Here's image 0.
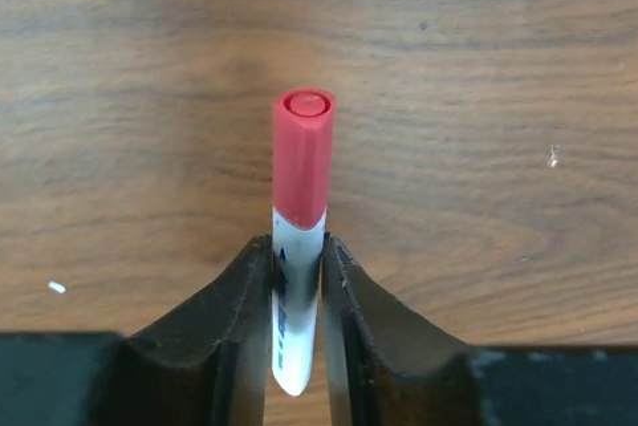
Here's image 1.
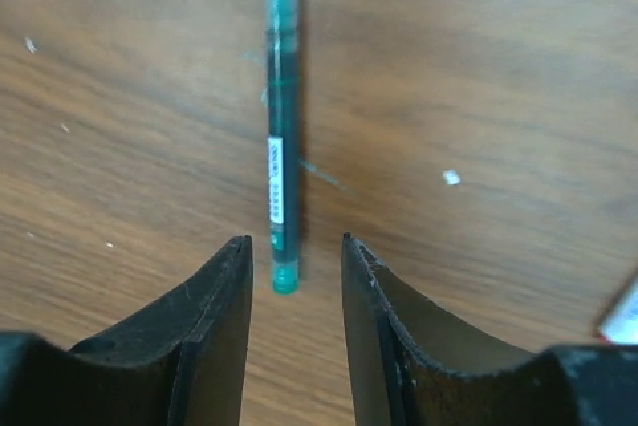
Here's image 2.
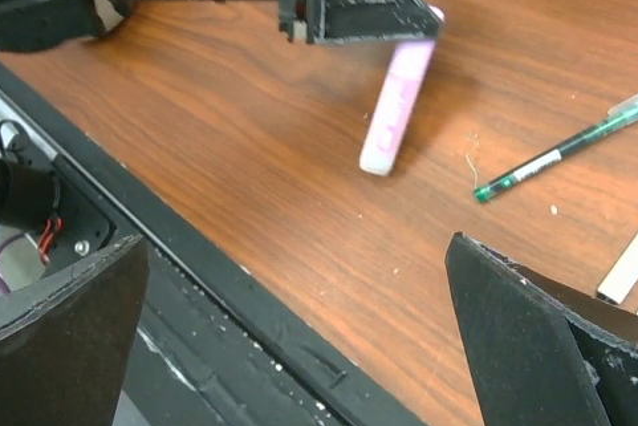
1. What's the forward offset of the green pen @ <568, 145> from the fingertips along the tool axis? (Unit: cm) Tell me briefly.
Close to 15.0 centimeters.
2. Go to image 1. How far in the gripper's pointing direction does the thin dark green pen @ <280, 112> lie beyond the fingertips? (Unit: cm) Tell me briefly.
4.3 centimeters along the approach axis.
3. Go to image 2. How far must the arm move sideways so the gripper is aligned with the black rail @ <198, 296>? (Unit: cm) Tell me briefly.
Best guess: 8.3 centimeters left.
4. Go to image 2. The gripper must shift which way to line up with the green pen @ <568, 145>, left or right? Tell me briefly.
Hmm, right.
